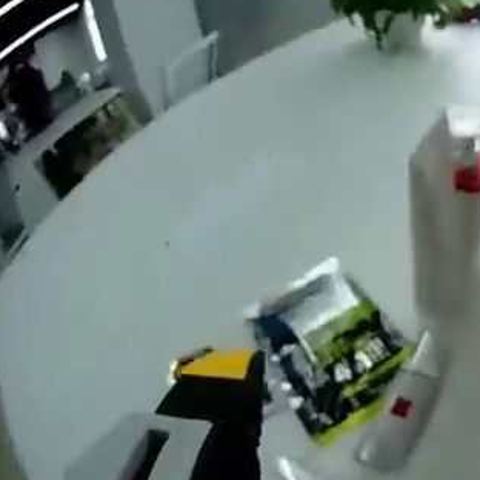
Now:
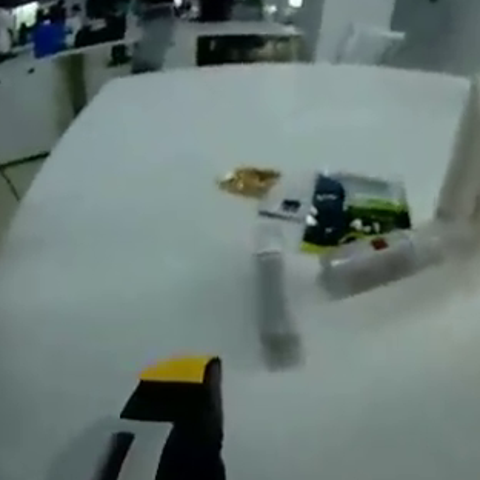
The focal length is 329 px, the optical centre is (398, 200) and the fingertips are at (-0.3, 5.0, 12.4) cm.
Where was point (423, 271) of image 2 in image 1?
[450, 380]
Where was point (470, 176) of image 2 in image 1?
[445, 254]
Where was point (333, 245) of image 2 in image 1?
[340, 418]
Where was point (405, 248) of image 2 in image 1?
[426, 388]
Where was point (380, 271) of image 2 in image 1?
[419, 426]
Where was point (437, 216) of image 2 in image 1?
[419, 307]
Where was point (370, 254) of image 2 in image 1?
[399, 426]
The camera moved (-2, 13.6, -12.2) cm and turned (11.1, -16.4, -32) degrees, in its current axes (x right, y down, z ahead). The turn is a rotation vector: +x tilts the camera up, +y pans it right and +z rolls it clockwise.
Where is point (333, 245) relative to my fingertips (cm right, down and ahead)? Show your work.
Match in image 1: (340, 418)
Lens distortion: too large to triangulate
Estimated depth ≈ 32.4 cm
Right of the camera ≈ -6.6 cm
Down from the camera ≈ 4.5 cm
Offset = (right, down, depth) - fingertips = (-6.6, 4.5, 32.4) - (-0.3, 5.0, 12.4) = (-6.3, -0.5, 20.0) cm
Between the fingers? no
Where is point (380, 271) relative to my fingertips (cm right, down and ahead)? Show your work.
Match in image 1: (419, 426)
Lens distortion: too large to triangulate
Estimated depth ≈ 29.2 cm
Right of the camera = (x - centre x) × depth / focal length = (380 - 398) × 29.2 / 329 = -1.6 cm
Down from the camera = (y - centre y) × depth / focal length = (271 - 200) × 29.2 / 329 = 6.3 cm
Offset = (right, down, depth) - fingertips = (-1.6, 6.3, 29.2) - (-0.3, 5.0, 12.4) = (-1.3, 1.3, 16.8) cm
Between the fingers? no
